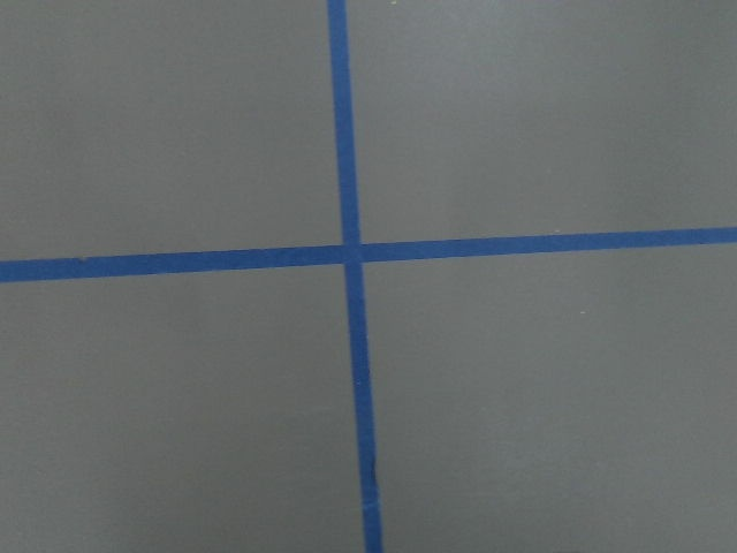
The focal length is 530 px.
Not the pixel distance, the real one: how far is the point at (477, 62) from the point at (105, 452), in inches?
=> 11.3
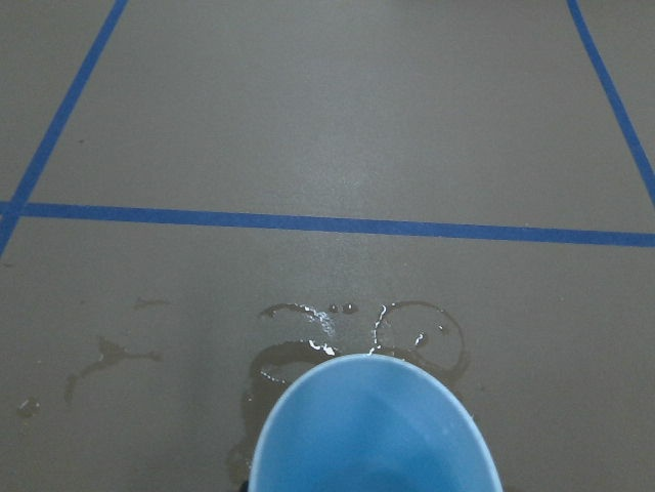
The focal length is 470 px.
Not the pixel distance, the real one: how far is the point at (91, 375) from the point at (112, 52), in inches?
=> 9.7
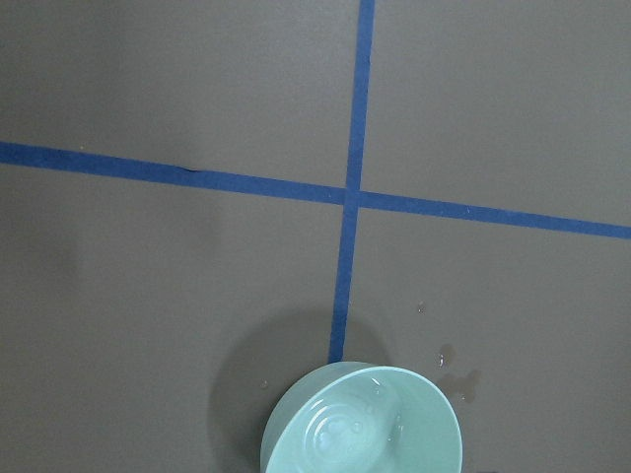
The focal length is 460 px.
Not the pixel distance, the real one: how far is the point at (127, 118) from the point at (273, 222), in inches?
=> 3.6
